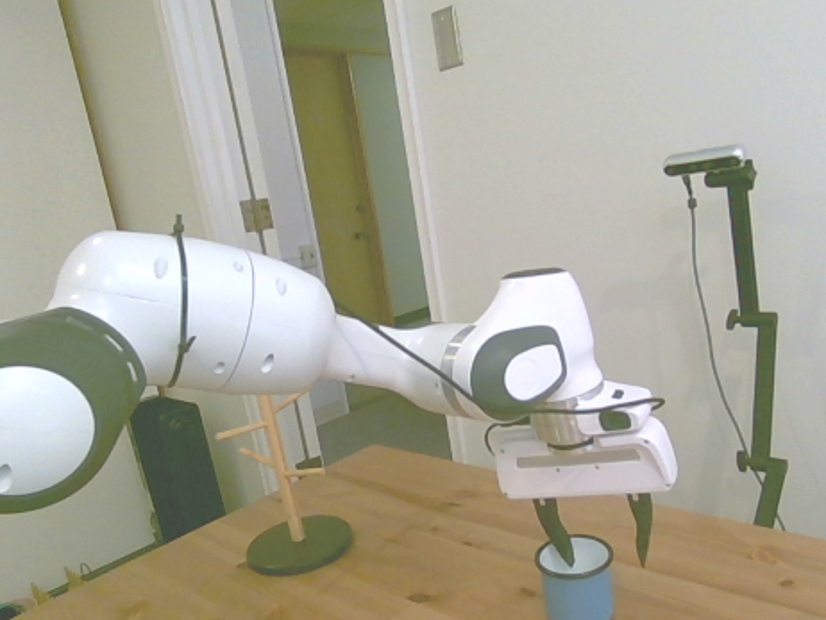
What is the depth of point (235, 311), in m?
0.48
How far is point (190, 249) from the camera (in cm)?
47.9
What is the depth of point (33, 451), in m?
0.37
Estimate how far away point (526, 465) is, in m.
0.79
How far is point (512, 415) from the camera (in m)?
0.65
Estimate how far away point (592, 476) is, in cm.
75.5
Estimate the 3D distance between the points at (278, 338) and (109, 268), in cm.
11.2
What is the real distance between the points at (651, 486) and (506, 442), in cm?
16.2
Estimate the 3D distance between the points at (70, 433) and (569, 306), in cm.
44.8
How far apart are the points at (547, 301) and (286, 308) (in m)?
0.27
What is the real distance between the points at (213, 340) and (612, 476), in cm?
43.8
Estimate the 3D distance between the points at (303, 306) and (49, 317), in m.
0.16
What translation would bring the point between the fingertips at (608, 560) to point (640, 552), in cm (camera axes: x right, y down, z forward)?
2.9, -1.7, -3.3
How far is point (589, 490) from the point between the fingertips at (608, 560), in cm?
10.2
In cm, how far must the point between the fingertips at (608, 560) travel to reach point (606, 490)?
10.4
